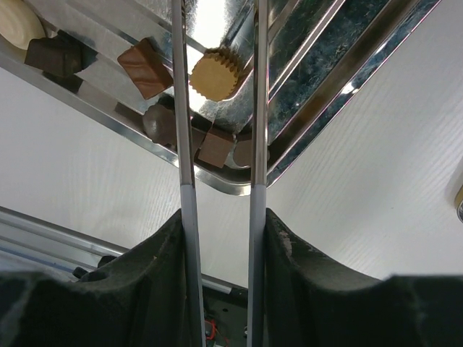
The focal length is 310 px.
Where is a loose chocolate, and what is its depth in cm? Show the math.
Pixel: (145, 67)
Edges: (131, 80), (161, 59)
Apparent span = √((161 - 131)² + (80 - 59)²) = 37 px
Real span ≈ 2.4 cm
Distance from the camera = focal length · real span / apparent span = 310 · 2.4 / 37 = 20.1 cm
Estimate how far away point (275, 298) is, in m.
0.10
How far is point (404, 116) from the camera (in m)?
0.21
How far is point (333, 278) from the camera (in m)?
0.07
